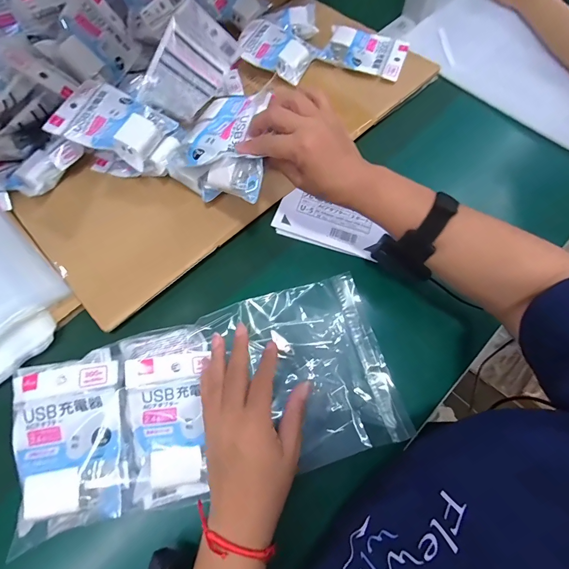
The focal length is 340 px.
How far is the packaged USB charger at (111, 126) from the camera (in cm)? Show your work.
Edges: (43, 129), (177, 123)
Physical span ≈ 17.6 cm
Span in the image = √((177 - 43)² + (129 - 123)²) = 134 px
Depth = focal length · physical span / span in the image = 340 · 17.6 / 134 = 44.7 cm
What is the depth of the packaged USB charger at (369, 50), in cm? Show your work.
Edges: (329, 42), (404, 62)
Physical span ≈ 12.7 cm
Span in the image = √((404 - 329)² + (62 - 42)²) = 78 px
Depth = focal length · physical span / span in the image = 340 · 12.7 / 78 = 55.4 cm
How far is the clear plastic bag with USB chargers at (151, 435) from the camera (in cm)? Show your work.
Edges: (15, 466), (384, 356)
Physical span ≈ 40.9 cm
Span in the image = √((384 - 15)² + (466 - 356)²) = 385 px
Depth = focal length · physical span / span in the image = 340 · 40.9 / 385 = 36.1 cm
